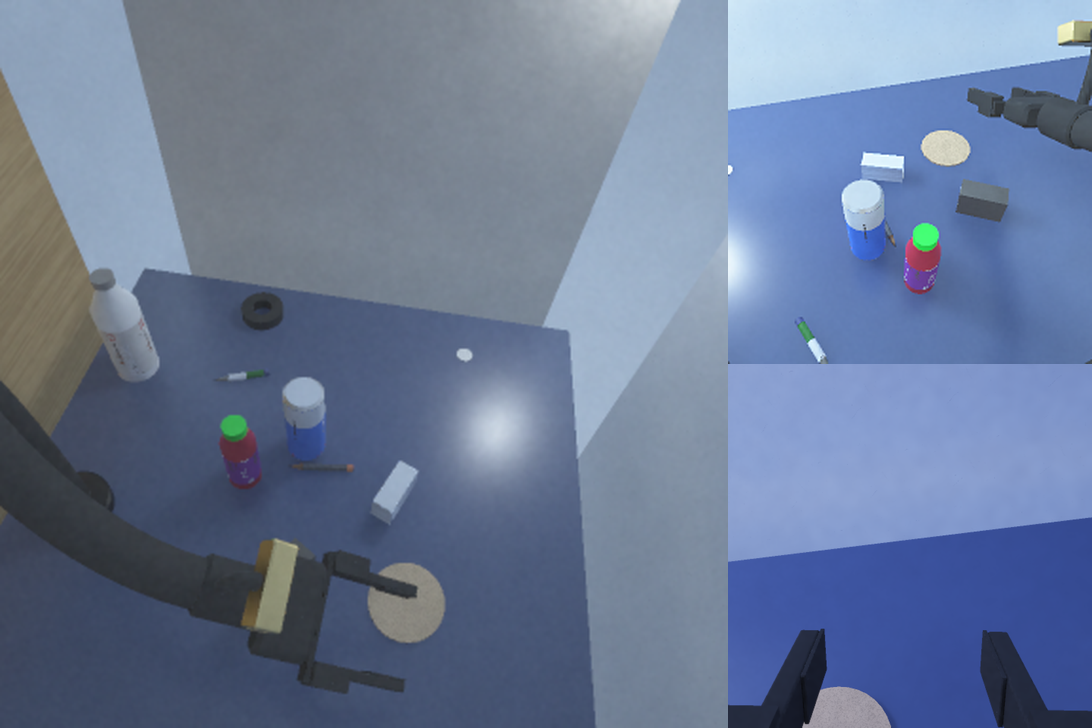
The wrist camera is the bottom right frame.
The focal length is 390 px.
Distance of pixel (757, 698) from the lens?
The distance from the camera to pixel (757, 698) is 307 millimetres.
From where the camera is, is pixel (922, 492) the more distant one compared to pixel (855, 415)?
Yes.
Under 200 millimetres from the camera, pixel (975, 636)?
No.
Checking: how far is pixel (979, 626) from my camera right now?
The distance from the camera to pixel (979, 626) is 333 millimetres.
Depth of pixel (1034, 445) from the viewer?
The depth at pixel (1034, 445) is 528 millimetres.
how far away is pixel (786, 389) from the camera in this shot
In this image, the depth of pixel (786, 389) is roughly 466 millimetres.
